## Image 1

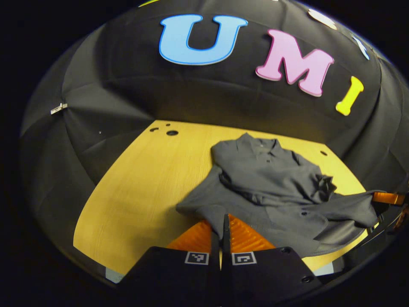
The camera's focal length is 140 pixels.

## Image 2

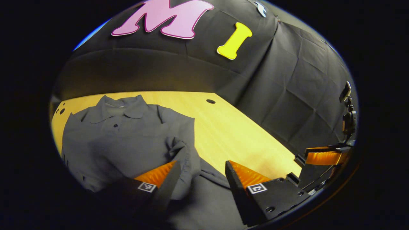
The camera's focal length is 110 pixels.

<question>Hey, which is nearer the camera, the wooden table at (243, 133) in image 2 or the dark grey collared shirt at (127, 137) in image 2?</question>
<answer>the dark grey collared shirt</answer>
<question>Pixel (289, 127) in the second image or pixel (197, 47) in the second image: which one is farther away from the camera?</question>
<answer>pixel (289, 127) in the second image</answer>
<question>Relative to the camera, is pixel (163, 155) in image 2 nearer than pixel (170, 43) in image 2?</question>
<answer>yep</answer>
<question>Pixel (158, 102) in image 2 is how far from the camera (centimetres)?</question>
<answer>about 41.0 cm</answer>
